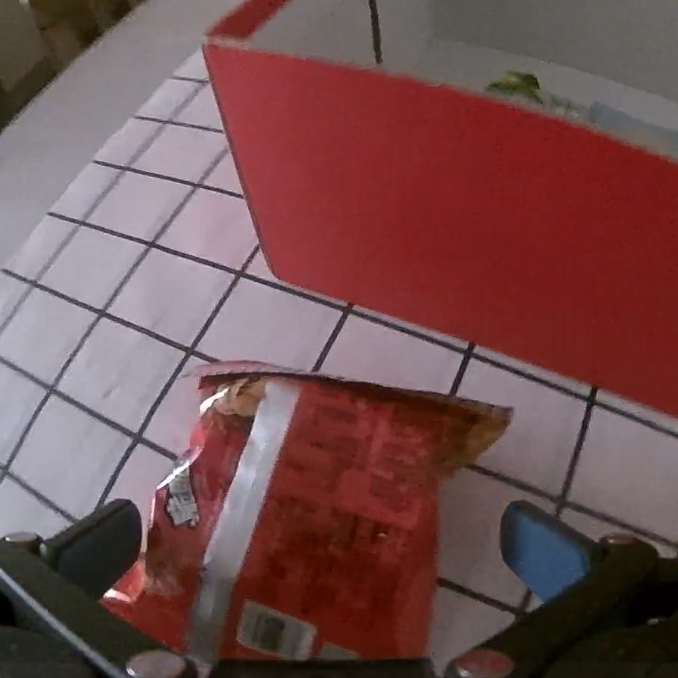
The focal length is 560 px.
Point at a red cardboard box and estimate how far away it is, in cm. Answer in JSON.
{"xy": [559, 256], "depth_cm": 12.7}
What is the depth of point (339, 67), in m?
0.106
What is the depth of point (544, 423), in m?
0.177
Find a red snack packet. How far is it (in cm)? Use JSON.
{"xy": [327, 503], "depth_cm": 11.8}
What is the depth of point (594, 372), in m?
0.169
